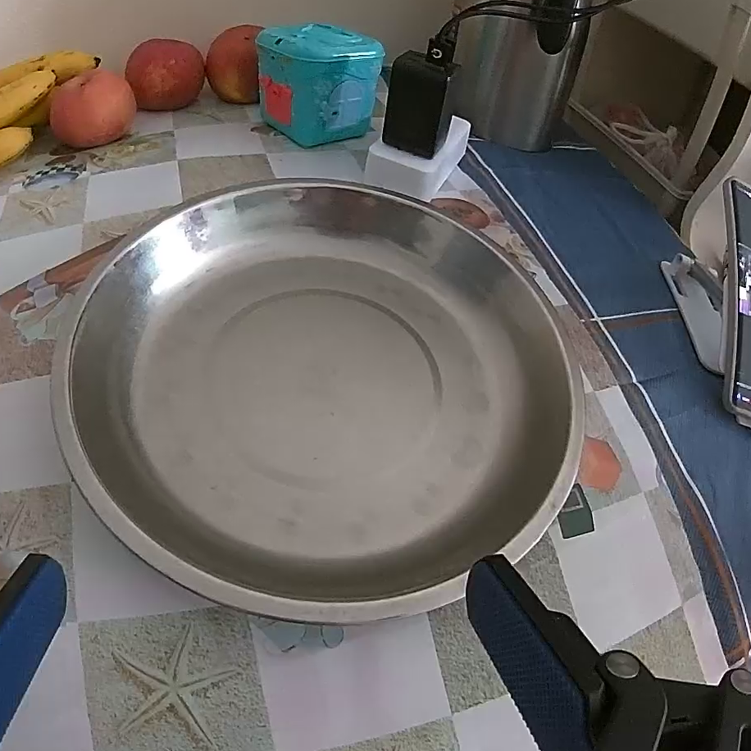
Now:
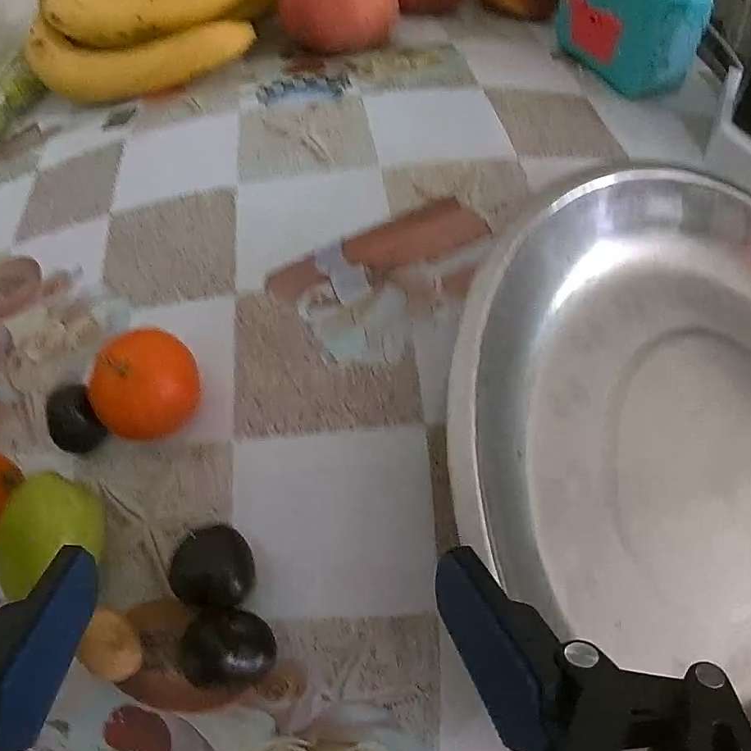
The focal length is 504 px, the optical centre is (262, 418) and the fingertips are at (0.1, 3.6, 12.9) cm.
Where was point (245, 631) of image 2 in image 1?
out of view
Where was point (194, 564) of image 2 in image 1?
out of view
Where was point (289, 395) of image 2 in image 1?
out of view
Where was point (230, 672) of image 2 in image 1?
out of view
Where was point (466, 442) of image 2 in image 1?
[62, 371]
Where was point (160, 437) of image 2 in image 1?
out of view
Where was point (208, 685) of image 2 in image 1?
out of view
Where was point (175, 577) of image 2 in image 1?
out of view
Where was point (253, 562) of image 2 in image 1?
out of view
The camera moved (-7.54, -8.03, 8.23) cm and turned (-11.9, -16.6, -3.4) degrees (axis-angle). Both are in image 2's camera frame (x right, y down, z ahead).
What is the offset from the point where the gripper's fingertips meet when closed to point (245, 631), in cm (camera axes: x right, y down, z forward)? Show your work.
Same point in image 1: out of view, so can't triangulate
Depth by eye ≈ 13.5 cm
Right of the camera ≈ -0.5 cm
Down from the camera ≈ 6.1 cm
Offset = (right, down, depth) − fingertips = (-0.5, 6.1, 13.5) − (0.1, 3.6, 12.9) = (-0.6, 2.5, 0.6) cm
If I closed now, would that point be between the fingertips? no
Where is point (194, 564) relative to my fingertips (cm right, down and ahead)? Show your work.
Same point in image 1: out of view, so can't triangulate
Depth by eye ≈ 14.5 cm
Right of the camera ≈ -2.0 cm
Down from the camera ≈ 4.4 cm
Offset = (right, down, depth) − fingertips = (-2.0, 4.4, 14.5) − (0.1, 3.6, 12.9) = (-2.1, 0.8, 1.6) cm
If I closed now, would that point be between the fingertips? maybe
